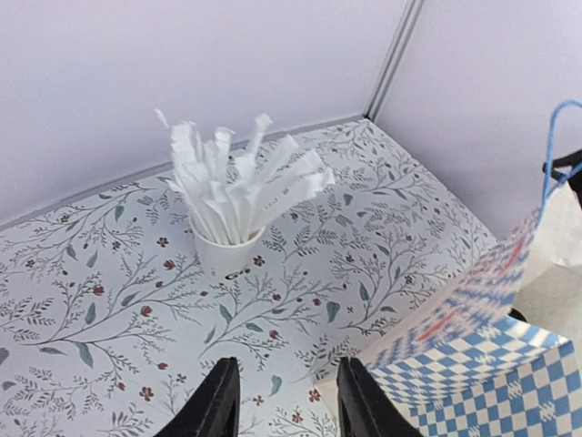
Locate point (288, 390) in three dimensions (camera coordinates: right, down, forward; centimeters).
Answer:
(0.1, 20.9, 32.8)

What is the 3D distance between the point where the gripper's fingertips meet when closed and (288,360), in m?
0.288

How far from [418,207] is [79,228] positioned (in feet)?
2.022

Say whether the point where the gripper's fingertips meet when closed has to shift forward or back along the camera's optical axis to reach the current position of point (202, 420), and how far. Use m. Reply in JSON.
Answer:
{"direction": "back", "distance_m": 0.035}

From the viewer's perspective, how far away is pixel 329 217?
522mm

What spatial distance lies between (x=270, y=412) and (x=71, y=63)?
0.501 metres

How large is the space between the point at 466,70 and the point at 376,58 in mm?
223

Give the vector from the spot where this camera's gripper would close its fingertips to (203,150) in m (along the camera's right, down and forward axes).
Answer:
(-0.062, -0.098, 0.123)

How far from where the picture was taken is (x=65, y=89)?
0.324 m

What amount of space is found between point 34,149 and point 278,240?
15.93 inches

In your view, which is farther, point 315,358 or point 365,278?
point 365,278

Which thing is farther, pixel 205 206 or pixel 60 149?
pixel 60 149

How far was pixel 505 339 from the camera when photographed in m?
0.129

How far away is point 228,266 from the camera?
35.8cm

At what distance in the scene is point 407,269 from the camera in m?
0.483

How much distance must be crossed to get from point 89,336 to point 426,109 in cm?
82.0

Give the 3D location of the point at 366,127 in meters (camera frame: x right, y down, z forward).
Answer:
(0.200, -0.219, 0.753)

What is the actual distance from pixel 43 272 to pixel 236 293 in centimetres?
28.5

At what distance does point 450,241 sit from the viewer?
550 mm

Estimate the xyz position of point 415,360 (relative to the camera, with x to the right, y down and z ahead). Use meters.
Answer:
(0.086, 0.098, 0.182)

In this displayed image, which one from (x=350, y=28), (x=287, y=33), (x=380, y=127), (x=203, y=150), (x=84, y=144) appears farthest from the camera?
(x=380, y=127)

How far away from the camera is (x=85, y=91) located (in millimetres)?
348

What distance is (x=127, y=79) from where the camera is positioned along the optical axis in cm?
38.0

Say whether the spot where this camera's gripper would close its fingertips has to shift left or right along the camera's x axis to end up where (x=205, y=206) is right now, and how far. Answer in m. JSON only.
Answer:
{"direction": "left", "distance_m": 0.065}

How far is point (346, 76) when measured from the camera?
0.675 m

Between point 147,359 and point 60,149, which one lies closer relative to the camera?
point 147,359

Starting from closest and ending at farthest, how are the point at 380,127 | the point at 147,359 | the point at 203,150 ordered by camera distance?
the point at 203,150 < the point at 147,359 < the point at 380,127
